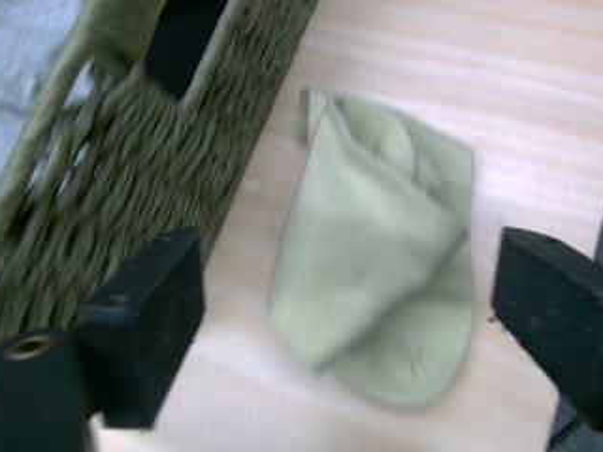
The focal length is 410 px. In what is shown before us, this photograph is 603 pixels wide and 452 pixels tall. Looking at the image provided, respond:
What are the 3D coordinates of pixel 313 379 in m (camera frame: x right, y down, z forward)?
(0.006, 0.071, 0.189)

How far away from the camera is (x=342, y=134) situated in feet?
0.561

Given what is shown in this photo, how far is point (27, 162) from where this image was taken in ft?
0.326

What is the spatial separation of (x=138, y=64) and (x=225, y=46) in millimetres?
48

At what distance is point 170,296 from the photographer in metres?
0.077

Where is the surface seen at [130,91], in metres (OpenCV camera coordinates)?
(-0.050, -0.040, 0.121)

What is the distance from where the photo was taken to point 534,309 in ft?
0.263

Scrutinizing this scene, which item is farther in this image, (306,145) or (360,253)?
(306,145)

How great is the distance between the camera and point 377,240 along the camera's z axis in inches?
6.04

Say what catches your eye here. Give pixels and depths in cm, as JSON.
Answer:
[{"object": "sock", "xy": [374, 274], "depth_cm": 15.3}, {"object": "basket wall", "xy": [121, 189], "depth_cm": 13.4}]

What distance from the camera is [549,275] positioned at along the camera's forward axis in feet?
0.247

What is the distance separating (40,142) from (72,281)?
0.151 feet

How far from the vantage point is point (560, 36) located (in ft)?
0.648

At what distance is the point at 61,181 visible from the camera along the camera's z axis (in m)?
0.110

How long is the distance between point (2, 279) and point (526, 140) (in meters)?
0.209

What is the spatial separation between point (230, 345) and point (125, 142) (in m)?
0.113

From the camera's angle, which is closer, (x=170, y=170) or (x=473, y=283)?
(x=170, y=170)

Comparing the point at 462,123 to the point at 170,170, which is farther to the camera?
the point at 462,123
